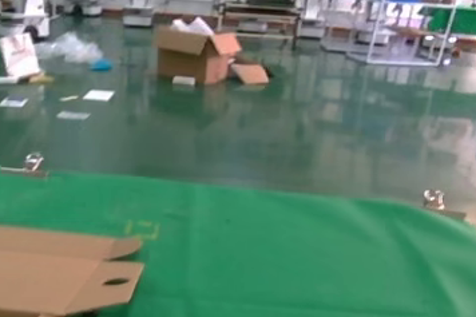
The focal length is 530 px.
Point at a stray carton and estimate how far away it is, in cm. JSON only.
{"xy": [197, 56], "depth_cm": 404.9}
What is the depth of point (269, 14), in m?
5.663
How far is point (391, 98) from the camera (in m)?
4.213
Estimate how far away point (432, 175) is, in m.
2.908
